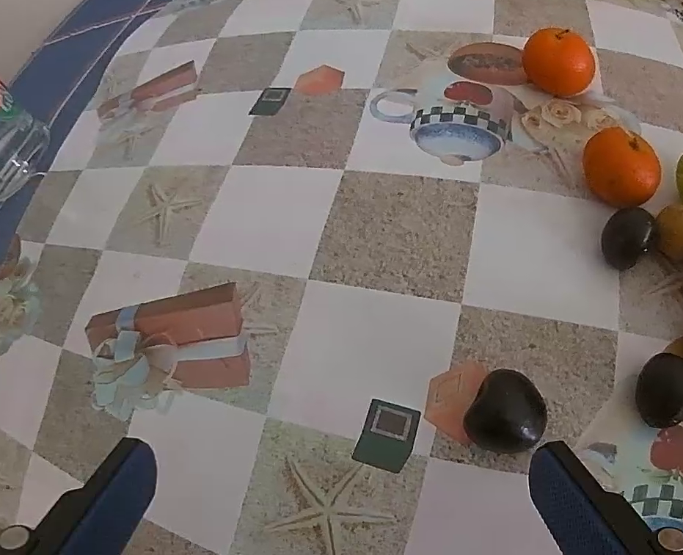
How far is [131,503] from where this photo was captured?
8.6 cm

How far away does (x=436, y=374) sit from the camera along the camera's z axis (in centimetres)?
16.7

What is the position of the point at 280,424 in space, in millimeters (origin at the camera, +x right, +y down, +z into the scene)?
(-24, 58, 172)

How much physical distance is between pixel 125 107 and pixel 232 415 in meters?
0.258

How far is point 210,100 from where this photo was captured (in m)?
0.276

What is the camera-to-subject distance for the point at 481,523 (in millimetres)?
137

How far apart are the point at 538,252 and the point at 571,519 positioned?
0.123 meters

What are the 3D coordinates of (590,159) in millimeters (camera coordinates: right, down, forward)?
(109, -53, 172)

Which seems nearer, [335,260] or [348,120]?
[335,260]

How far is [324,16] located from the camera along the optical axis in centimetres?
28.8

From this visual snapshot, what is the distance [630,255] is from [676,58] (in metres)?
0.180

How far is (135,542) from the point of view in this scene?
0.161m

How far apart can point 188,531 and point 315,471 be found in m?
0.063

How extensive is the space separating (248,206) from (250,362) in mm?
83

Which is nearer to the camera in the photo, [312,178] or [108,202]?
[312,178]

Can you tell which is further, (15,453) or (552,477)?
(15,453)

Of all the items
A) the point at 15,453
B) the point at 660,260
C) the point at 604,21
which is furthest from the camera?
the point at 604,21

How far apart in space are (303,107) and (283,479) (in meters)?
0.199

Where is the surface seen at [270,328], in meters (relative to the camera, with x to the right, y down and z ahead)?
(-0.031, 0.022, 0.192)

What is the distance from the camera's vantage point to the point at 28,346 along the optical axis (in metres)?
0.226

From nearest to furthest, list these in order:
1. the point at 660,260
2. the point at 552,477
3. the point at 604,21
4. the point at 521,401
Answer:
1. the point at 552,477
2. the point at 521,401
3. the point at 660,260
4. the point at 604,21

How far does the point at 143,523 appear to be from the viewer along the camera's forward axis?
164 mm

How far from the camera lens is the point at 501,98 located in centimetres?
22.2
